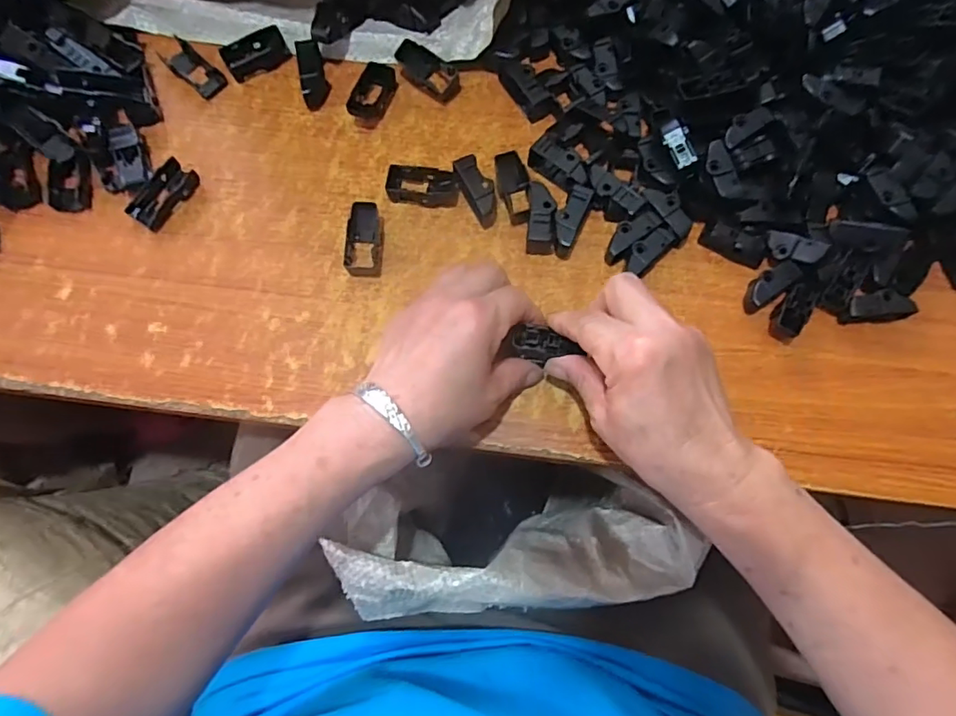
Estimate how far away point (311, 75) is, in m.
0.42
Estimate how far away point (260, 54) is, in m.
0.43
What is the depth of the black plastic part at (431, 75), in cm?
42.8
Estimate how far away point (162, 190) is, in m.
0.40
